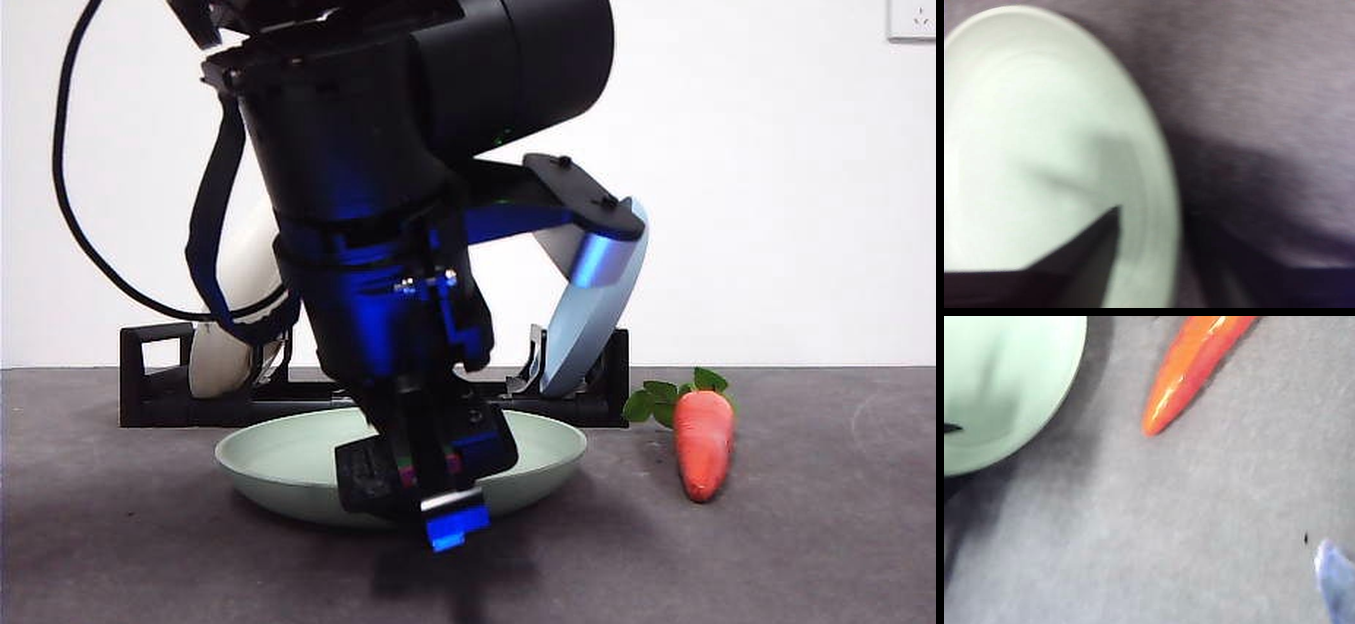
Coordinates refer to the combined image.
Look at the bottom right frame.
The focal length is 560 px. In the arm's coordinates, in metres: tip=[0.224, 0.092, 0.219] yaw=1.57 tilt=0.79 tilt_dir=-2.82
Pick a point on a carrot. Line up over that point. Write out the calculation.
Carrot: pixel (1214, 325)
Spot straight below the gripper: (1236, 620)
Offset right in the image ≈ 0.002 m
Offset up in the image ≈ 0.171 m
Image right, in the arm's axes = (cos(yaw), sin(yaw)) = (cos(1.57), sin(1.57)) = (0.001, 1.000)
Image up, in the arm's axes = (-sin(yaw), cos(yaw)) = (-1.000, 0.001)
Move = offset right * image right + offset up * image up = 0.002 * (0.001, 1.000) + 0.171 * (-1.000, 0.001) = (-0.171, 0.002) m
Goal = tip + move = (0.224, 0.092) + (-0.171, 0.002) = (0.053, 0.094) m
Length of the move = sqrt((-0.171)^2 + 0.002^2) = 0.171 m
Lined up to begin with (within 0.02 m)? 0.171 >= 0.02, so no
